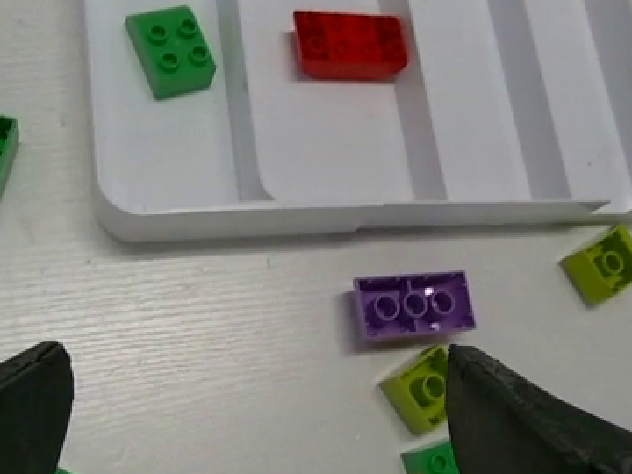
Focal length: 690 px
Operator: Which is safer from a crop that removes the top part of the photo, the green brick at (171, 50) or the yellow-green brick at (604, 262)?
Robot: The yellow-green brick
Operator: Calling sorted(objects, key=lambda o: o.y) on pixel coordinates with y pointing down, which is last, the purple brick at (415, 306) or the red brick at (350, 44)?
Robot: The purple brick
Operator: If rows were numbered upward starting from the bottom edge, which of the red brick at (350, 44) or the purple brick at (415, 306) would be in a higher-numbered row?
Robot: The red brick
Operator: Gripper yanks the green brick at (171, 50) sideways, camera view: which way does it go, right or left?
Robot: Right
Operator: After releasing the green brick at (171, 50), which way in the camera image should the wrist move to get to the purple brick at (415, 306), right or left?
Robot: Right
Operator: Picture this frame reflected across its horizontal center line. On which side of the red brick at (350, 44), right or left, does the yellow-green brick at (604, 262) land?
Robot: Right
